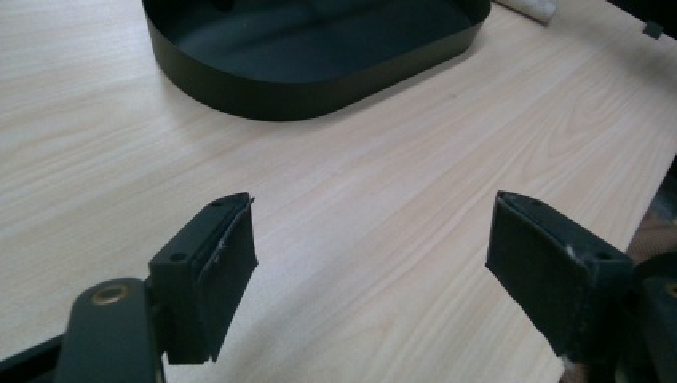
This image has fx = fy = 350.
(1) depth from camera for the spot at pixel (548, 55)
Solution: 33.9 centimeters.
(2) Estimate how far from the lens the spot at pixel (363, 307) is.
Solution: 15.8 centimeters.
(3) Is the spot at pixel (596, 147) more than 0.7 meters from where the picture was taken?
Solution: Nope.
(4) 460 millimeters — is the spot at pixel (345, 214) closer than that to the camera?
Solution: Yep.
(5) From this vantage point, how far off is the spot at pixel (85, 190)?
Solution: 15.9 centimeters.
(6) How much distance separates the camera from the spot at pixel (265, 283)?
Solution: 15.5 centimeters.
